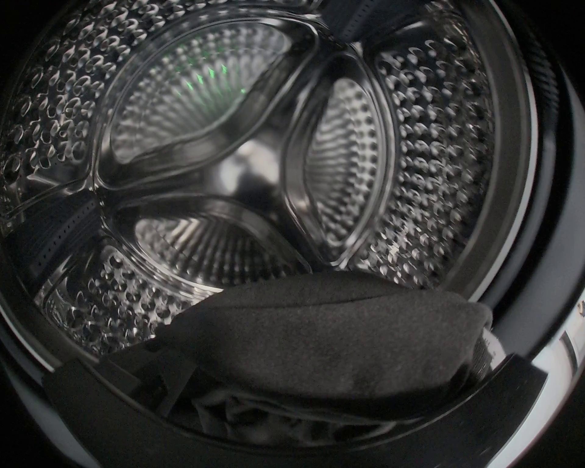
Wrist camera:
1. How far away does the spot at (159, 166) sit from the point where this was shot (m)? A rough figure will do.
Roughly 0.15 m from the viewpoint.
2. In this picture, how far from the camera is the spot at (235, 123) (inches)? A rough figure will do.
It's 6 in away.
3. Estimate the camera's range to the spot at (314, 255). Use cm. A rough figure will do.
The camera is 30 cm from the spot at (314, 255).
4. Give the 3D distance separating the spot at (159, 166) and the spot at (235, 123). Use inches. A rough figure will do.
Estimated: 4 in.
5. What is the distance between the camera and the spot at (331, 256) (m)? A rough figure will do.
0.31 m.
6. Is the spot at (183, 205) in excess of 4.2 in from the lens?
Yes.
